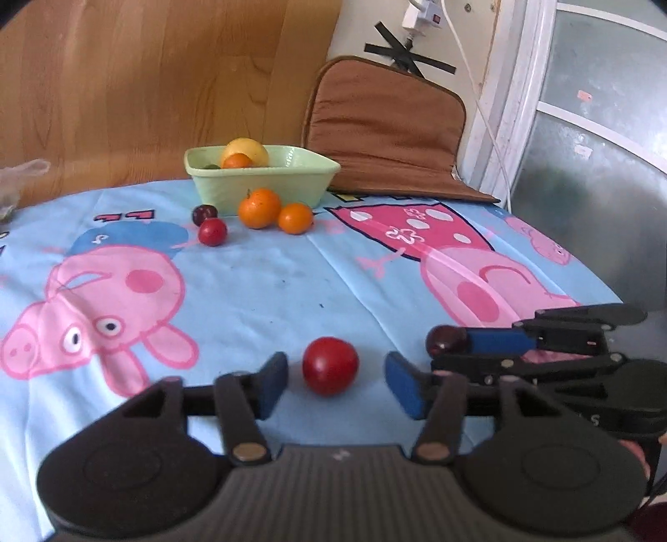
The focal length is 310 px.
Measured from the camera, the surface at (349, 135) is 20.5 inches away.
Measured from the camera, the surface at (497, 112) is 23.4 inches away.
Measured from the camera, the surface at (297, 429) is 5.4 inches away.
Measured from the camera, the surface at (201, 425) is 4.9 inches away.
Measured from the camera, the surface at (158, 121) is 14.8 inches away.
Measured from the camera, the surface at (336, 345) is 6.0 inches away.
